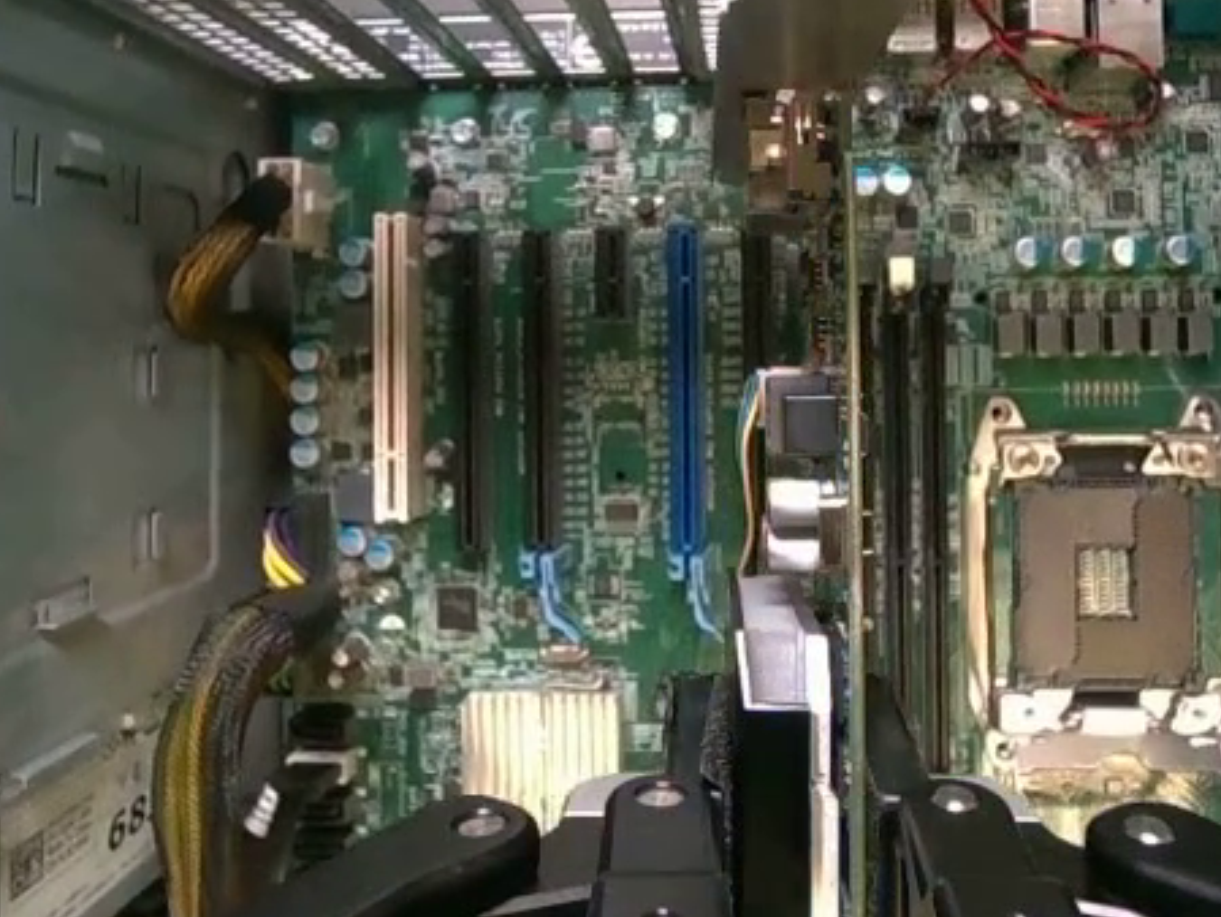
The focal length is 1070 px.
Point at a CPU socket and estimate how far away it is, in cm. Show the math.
Pixel: (1105, 581)
Edges: (1109, 435), (1109, 755)
Size in the image = 755 - 435 = 320 px
Real size ≈ 8.7 cm
Distance from the camera = focal length · real size / size in the image = 1070 · 8.7 / 320 = 29.1 cm
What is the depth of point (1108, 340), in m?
0.296
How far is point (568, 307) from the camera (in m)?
0.309
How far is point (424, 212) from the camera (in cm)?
31.3
